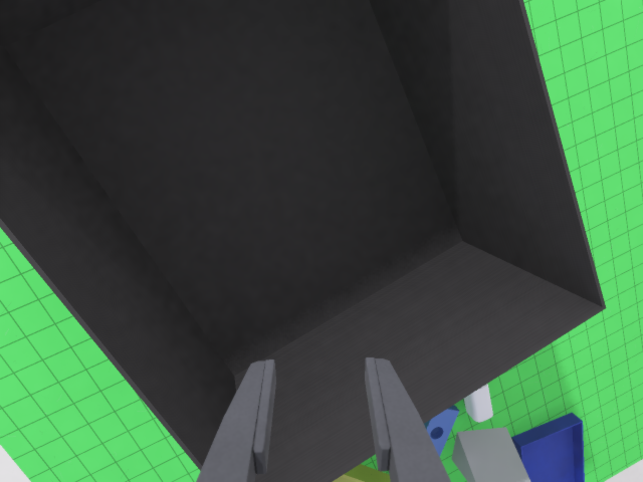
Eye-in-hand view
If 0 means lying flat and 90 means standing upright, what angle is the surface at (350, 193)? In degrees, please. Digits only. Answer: 0
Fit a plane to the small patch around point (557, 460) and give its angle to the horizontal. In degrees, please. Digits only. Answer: 0
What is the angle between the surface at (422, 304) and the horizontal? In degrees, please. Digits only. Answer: 90
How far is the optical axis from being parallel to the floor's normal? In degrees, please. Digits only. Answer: 21
